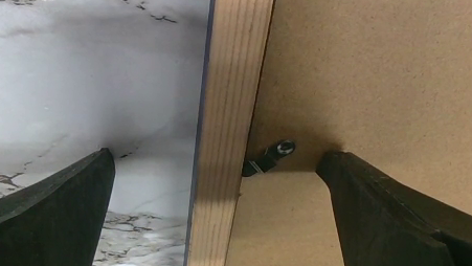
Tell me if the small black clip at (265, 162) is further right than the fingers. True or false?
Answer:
True.
